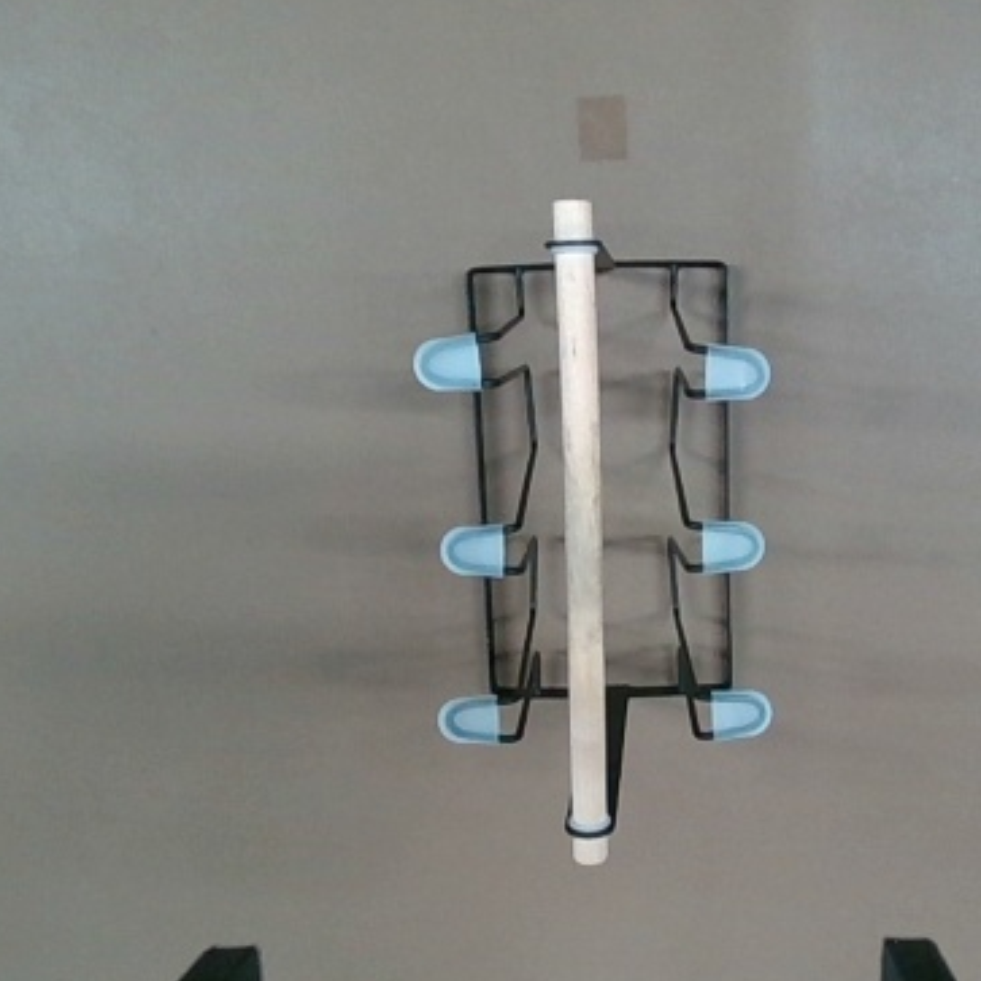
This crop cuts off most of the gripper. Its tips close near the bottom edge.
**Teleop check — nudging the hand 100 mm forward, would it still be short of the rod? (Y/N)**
Y

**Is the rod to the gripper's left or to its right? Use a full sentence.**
Relative to the end effector, the rod falls on the left.

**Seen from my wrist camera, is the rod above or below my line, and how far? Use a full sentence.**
In end-effector coordinates, the vertical delta from the gripper's pointing axis to the rod is 168 mm up.

